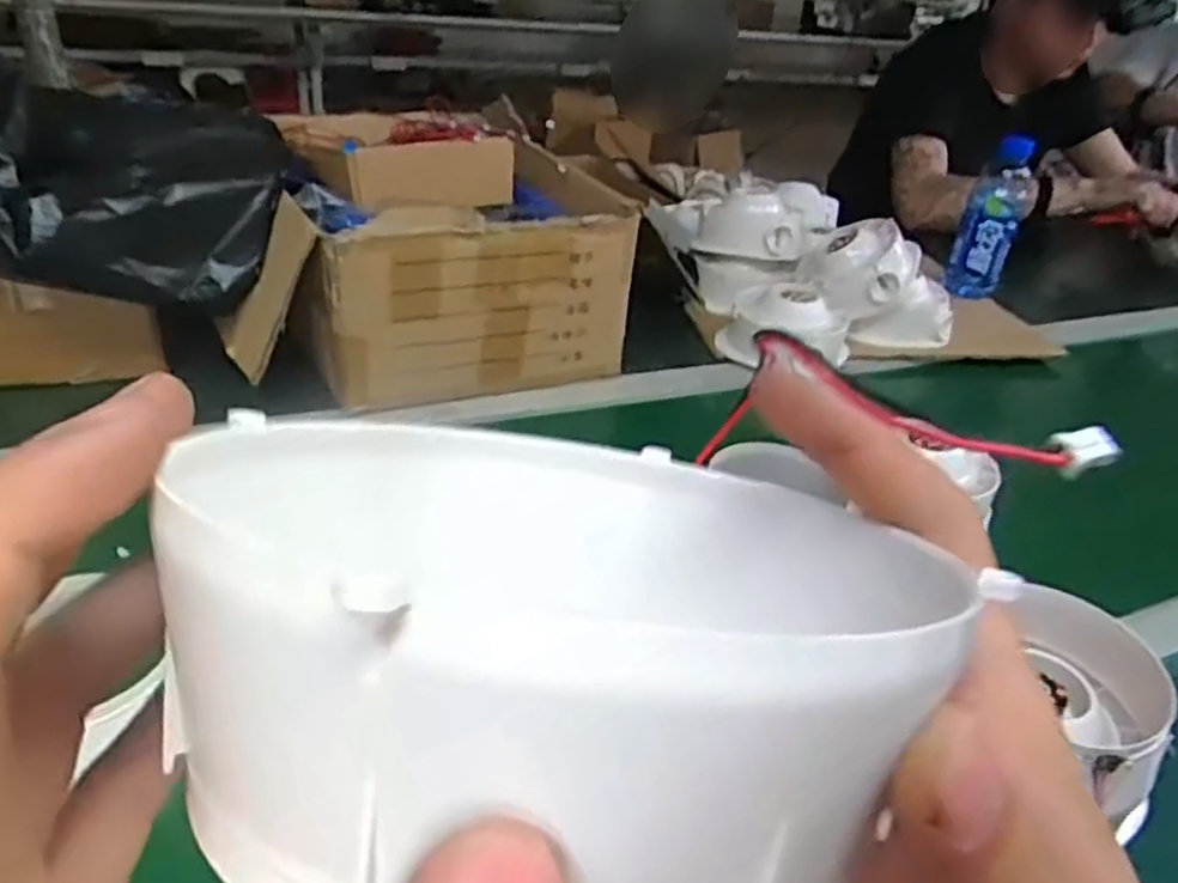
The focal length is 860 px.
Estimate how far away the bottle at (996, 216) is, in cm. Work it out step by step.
Edges: (1031, 137), (958, 297)
Physical size ≈ 24.2 cm
Size in the image = √((1031 - 958)² + (297 - 137)²) = 176 px
Distance from the camera = focal length · physical size / size in the image = 860 · 24.2 / 176 = 118.2 cm
